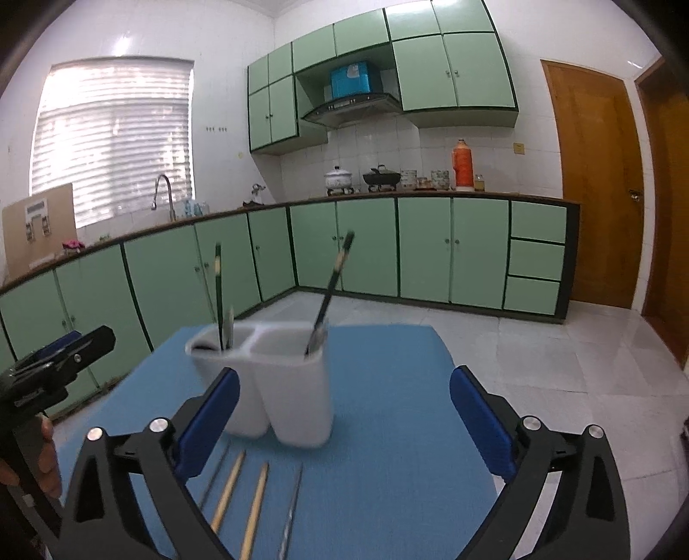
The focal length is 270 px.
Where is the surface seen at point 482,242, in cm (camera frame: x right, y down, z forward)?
(84.7, -31.2, 144.3)

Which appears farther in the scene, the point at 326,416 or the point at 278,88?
the point at 278,88

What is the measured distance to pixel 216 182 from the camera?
2.02 m

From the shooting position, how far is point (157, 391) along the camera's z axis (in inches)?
13.40

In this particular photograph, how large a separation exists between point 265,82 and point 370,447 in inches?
112.59

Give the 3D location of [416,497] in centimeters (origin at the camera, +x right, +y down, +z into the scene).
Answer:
(6.8, 19.1, 18.7)

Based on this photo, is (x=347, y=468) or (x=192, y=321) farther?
(x=192, y=321)

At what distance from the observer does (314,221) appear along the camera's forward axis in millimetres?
2035

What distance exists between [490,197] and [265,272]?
5.528 feet

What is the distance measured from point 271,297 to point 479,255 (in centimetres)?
157.6

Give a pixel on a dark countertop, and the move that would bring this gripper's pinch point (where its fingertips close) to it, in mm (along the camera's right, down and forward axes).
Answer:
(430, 193), offset (539, -660, 1376)

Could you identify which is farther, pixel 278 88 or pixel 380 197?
pixel 278 88

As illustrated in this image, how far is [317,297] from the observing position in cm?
219.6

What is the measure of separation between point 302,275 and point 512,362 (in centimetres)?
176.8

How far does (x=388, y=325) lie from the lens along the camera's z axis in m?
0.52

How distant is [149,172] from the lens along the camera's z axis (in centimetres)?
145.5

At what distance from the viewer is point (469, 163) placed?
4.517 feet

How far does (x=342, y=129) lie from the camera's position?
2182mm
